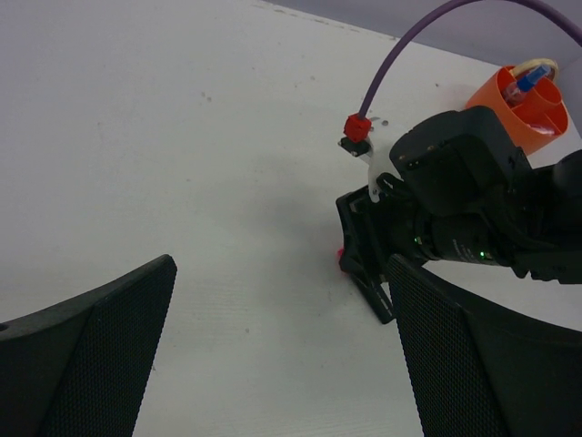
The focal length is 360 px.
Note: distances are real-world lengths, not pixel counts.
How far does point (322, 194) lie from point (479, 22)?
1.819 feet

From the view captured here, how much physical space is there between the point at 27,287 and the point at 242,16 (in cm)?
49.6

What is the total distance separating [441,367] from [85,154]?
42.8 cm

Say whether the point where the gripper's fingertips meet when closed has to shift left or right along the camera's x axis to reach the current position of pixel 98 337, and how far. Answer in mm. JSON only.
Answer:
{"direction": "left", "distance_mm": 45}

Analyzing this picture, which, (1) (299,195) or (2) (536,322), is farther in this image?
(1) (299,195)

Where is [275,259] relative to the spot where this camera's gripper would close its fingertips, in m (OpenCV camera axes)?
(-0.017, 0.021, 0.272)

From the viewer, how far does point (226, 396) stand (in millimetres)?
345

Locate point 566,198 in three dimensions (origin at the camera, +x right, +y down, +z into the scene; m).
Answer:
(0.166, -0.014, 0.216)

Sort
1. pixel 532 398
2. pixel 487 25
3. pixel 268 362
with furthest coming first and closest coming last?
pixel 487 25 → pixel 268 362 → pixel 532 398

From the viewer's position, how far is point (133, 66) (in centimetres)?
46.8

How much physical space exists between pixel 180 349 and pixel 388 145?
27.7 centimetres

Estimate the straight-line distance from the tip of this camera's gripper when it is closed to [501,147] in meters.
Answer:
0.17

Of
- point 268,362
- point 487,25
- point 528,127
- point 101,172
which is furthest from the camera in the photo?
point 487,25

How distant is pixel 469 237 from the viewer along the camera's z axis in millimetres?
258

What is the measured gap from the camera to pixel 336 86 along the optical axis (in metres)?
0.58

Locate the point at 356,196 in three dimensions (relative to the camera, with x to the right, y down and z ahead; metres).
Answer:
(0.058, -0.024, 0.341)

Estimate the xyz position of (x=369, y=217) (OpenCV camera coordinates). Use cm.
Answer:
(6.8, -0.4, 32.9)

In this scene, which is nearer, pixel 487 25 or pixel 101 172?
pixel 101 172

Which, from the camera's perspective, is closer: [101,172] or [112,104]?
[101,172]

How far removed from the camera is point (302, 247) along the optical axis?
0.44 meters

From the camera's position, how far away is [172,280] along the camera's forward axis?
0.15 metres

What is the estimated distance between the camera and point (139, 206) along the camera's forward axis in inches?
15.53

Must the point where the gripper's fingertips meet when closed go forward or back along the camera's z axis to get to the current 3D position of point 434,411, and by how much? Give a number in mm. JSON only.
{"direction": "back", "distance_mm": 46}

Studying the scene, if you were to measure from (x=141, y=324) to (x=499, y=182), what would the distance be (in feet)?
0.71

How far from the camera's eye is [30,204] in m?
0.36

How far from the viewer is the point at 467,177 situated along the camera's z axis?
228 millimetres

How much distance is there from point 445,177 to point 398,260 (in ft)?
0.39
